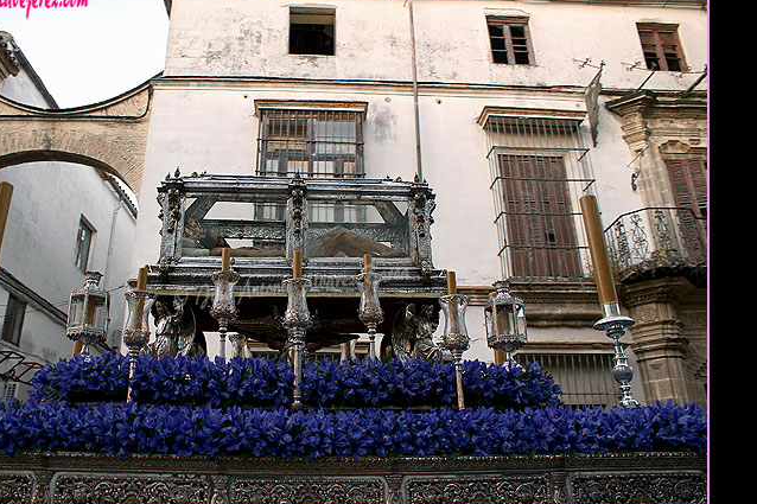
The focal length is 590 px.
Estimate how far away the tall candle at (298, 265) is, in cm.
409.0
